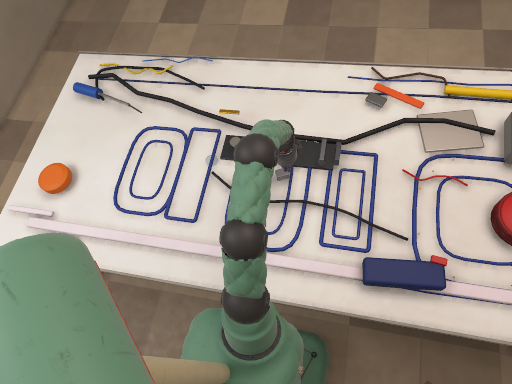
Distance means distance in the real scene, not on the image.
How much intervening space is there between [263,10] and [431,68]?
1.790 metres

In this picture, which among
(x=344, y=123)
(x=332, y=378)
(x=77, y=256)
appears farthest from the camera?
(x=332, y=378)

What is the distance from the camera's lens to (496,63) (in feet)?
8.178

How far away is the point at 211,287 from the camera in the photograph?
1396 millimetres

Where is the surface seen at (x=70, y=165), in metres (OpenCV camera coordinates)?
(-0.845, -0.121, 1.731)

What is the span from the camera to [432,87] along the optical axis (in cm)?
161.7

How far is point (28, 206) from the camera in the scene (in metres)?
1.671

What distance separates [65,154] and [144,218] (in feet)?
1.806

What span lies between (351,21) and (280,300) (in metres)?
2.321

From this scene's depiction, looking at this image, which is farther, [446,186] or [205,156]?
[205,156]

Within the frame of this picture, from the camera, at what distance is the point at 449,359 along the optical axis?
182.6 cm

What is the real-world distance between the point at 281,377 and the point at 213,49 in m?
2.528

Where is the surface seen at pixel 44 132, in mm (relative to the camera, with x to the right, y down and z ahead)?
(-1024, -288, 1840)

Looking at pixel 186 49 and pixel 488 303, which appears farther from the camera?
pixel 186 49

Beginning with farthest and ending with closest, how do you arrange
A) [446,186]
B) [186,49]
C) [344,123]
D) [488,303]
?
[186,49]
[344,123]
[446,186]
[488,303]

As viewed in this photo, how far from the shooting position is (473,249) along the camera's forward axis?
4.311ft

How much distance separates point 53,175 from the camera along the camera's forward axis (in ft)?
5.422

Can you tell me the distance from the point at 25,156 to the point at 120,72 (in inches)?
52.48

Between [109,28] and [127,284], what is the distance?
2.219 m

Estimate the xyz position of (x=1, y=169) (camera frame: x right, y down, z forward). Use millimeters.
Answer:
(-1837, -162, 2744)

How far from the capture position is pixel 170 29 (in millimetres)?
3100

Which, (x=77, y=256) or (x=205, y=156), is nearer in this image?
(x=77, y=256)

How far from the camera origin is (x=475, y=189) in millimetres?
1402
